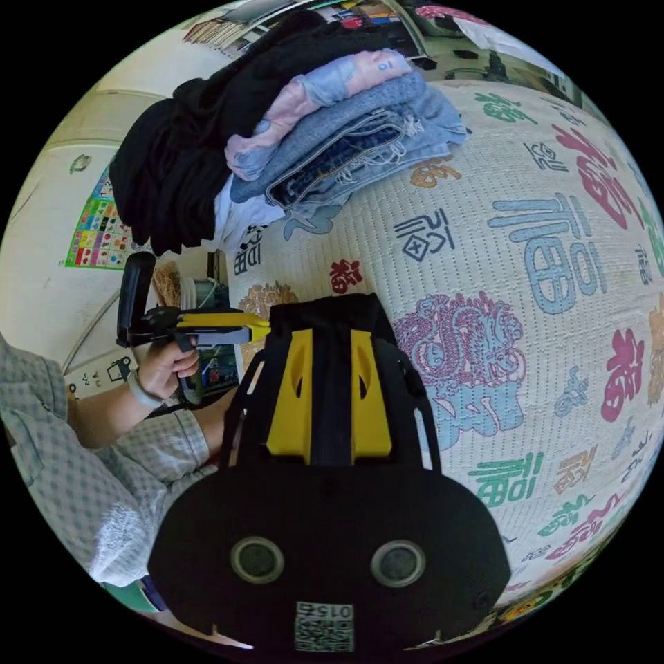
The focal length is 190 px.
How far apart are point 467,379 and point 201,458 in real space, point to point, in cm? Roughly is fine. 59 centimetres
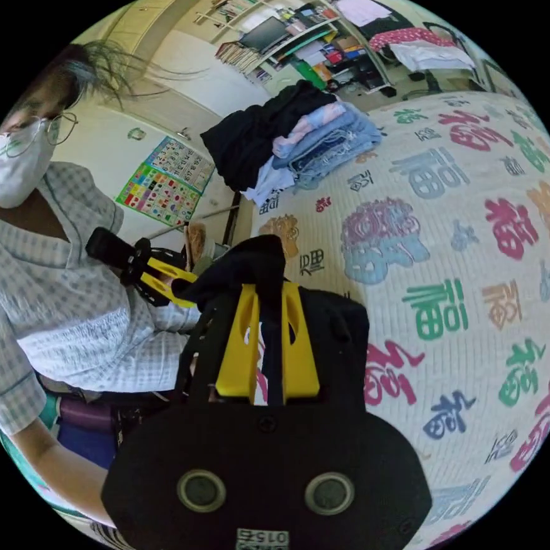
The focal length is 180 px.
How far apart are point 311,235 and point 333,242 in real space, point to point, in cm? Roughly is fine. 7 centimetres
